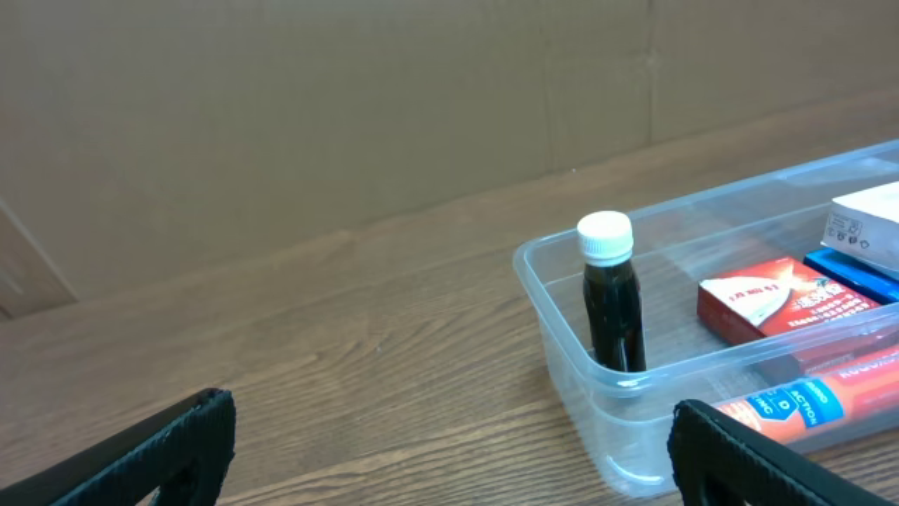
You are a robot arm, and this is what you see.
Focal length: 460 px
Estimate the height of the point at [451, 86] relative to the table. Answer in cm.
14.6 cm
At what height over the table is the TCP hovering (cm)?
17.1 cm
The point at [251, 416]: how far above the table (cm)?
0.0 cm
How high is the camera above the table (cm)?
24.7 cm
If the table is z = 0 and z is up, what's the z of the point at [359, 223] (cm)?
0.0 cm
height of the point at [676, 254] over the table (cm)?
6.7 cm
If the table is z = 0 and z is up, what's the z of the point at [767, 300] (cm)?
3.6 cm
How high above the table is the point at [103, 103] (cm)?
22.2 cm
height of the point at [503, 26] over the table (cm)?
19.7 cm
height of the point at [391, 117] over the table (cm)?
12.7 cm
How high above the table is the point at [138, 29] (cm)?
28.1 cm
